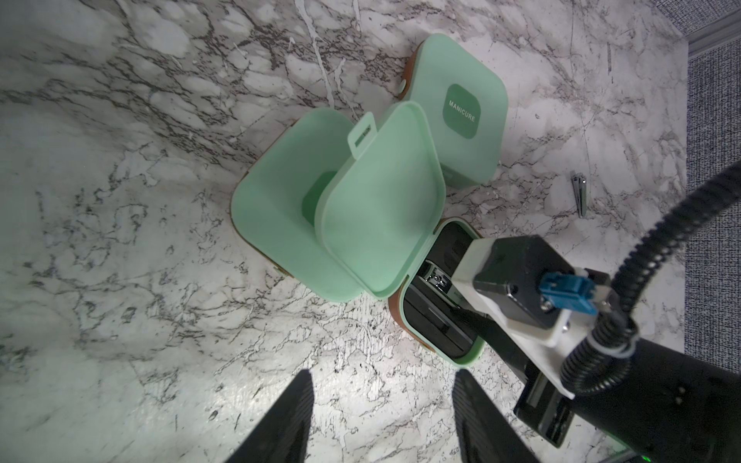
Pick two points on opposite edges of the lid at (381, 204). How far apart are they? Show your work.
True span ≈ 10.3 cm
Edge pixels: (351, 274), (423, 111)
Span in the image = √((423 - 351)² + (274 - 111)²) = 178 px
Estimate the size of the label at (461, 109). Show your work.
True span ≈ 3.9 cm
Edge pixels: (457, 132), (466, 90)
Span in the image = √((466 - 457)² + (132 - 90)²) = 43 px
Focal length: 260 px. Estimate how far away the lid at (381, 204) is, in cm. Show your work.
Distance from the camera = focal length · true span / span in the image = 260 · 10.3 / 178 = 15.0 cm
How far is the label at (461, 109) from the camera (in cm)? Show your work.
Distance from the camera = focal length · true span / span in the image = 260 · 3.9 / 43 = 23.6 cm
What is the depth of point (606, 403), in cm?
13.4
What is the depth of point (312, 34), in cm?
20.2
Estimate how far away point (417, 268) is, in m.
0.208
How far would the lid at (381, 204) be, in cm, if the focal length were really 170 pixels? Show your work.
Distance from the camera = focal length · true span / span in the image = 170 · 10.3 / 178 = 9.8 cm
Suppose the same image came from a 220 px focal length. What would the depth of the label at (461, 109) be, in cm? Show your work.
Distance from the camera = focal length · true span / span in the image = 220 · 3.9 / 43 = 20.0 cm
